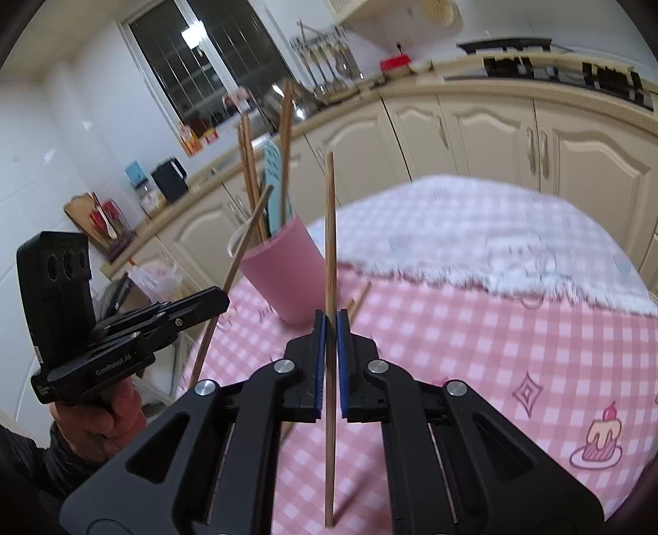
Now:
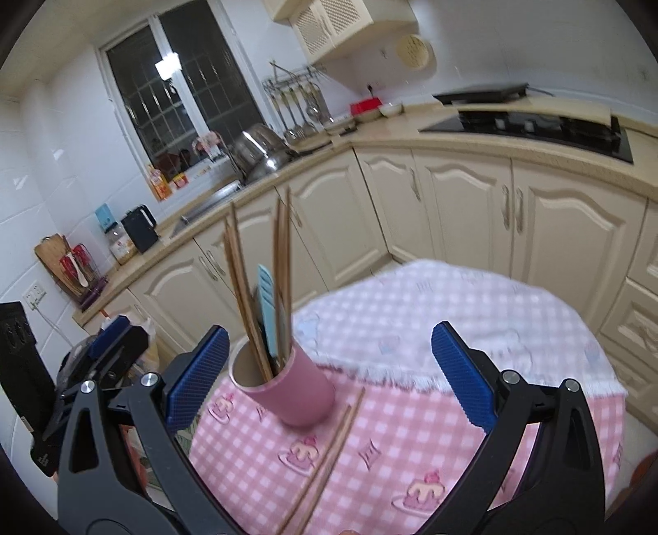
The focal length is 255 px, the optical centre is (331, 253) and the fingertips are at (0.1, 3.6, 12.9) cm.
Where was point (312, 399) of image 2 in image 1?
[311, 282]
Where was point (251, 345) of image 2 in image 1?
[255, 227]
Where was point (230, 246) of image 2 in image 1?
[244, 148]
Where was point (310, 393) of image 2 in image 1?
[308, 270]
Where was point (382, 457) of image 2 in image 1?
[384, 355]
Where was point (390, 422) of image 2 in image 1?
[396, 317]
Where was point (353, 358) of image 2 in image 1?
[362, 255]
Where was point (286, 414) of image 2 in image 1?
[284, 307]
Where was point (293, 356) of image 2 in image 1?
[291, 221]
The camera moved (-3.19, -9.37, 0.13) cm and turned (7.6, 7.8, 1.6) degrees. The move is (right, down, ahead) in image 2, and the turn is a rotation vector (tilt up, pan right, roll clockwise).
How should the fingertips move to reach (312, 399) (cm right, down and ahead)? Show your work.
Match in image 1: (311, 282)
Lens distortion: too large to triangulate
Estimated depth: about 23.9 cm
Right of the camera: about -2.0 cm
Down from the camera: about 15.7 cm
From the fingertips = (right, down, depth) - fingertips = (-2.0, 15.7, 23.9) - (0.1, 3.6, 12.9) = (-2.1, 12.1, 11.0) cm
Between the fingers? no
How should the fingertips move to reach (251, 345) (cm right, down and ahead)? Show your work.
Match in image 1: (255, 227)
Lens distortion: too large to triangulate
Estimated depth: about 25.9 cm
Right of the camera: about -8.8 cm
Down from the camera: about 10.2 cm
From the fingertips = (right, down, depth) - fingertips = (-8.8, 10.2, 25.9) - (0.1, 3.6, 12.9) = (-8.9, 6.6, 13.0) cm
Between the fingers? no
